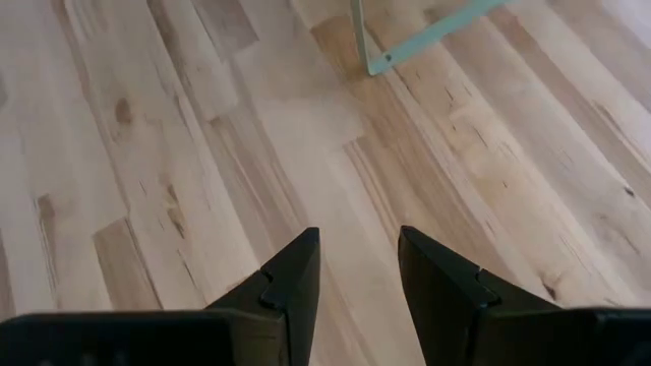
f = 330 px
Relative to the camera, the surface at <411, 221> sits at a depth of 25.2cm.
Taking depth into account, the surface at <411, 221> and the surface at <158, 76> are 28.1cm apart.
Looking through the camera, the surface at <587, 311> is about 3.7cm away.
